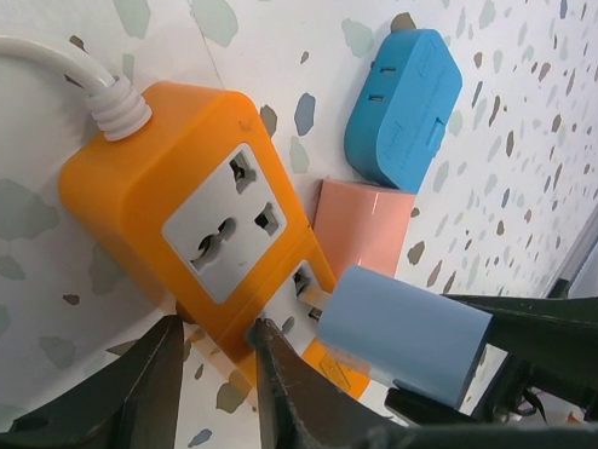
After flipping this image so left swaps with right, is the blue adapter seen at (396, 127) on the left or right?
A: left
B: right
Answer: A
Which side of the photo is the blue adapter on, right or left?
A: right
B: left
Answer: A
With y measured upward from the image's bottom edge, is the y of the blue adapter less than the y of the pink block seen at (361, 223)?
A: no
B: yes
Answer: A
